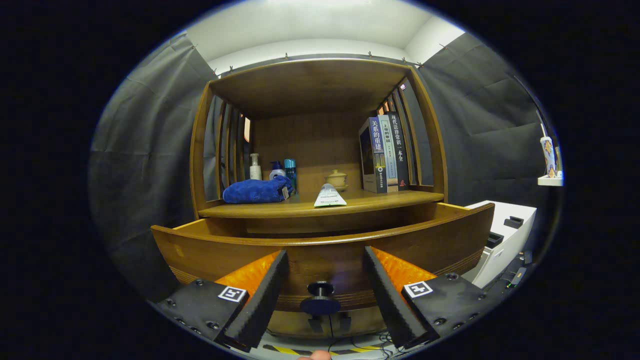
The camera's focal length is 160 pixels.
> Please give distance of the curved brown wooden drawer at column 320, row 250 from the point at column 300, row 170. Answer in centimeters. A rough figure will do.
They're about 52 cm apart.
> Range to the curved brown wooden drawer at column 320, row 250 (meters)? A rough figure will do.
It's 0.15 m away.
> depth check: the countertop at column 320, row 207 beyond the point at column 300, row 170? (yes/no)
No
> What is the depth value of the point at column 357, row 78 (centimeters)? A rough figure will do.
Estimated at 36 cm.
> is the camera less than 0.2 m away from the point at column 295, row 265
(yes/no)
Yes
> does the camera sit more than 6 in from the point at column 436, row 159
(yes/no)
Yes
